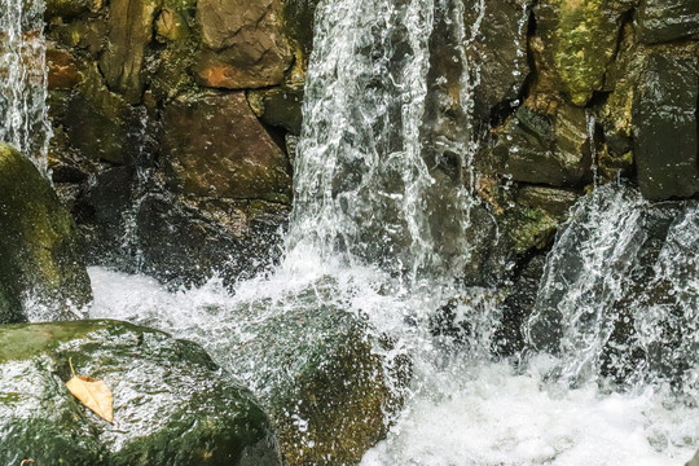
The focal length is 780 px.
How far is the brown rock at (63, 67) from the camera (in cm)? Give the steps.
Edges: (63, 50), (63, 90)
Real span ≈ 26.0 cm
Apparent span = 90 − 50 = 40 px
Depth = focal length × real span / apparent span = 780 × 26.0 / 40 = 507.0 cm
